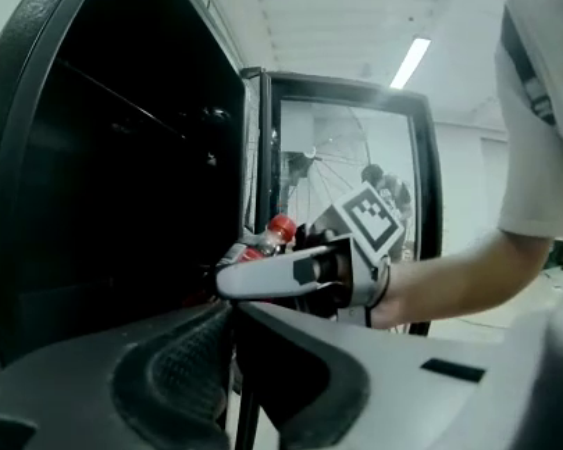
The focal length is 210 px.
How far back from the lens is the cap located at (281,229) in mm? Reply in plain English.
I'd estimate 216 mm.
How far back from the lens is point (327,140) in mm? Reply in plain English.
I'd estimate 426 mm.
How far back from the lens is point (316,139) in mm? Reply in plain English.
I'd estimate 420 mm.
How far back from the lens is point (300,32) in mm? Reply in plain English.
I'd estimate 1965 mm.
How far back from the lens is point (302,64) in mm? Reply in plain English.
I'd estimate 2580 mm.
